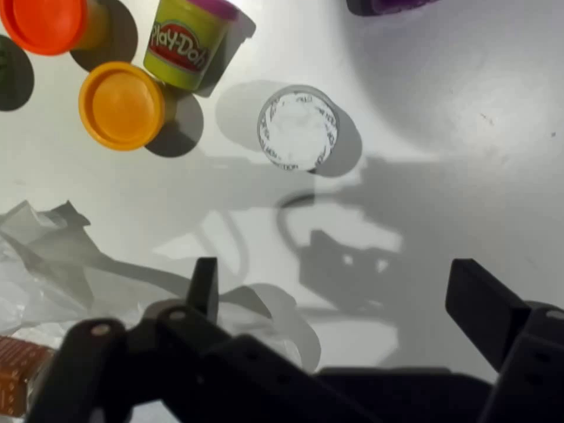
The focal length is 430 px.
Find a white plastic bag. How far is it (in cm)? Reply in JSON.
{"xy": [4, 275], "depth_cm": 32.6}
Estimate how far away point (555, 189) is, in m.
0.29
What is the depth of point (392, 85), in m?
0.28
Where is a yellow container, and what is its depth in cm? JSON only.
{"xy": [192, 21], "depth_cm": 24.4}
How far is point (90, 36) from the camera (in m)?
0.27
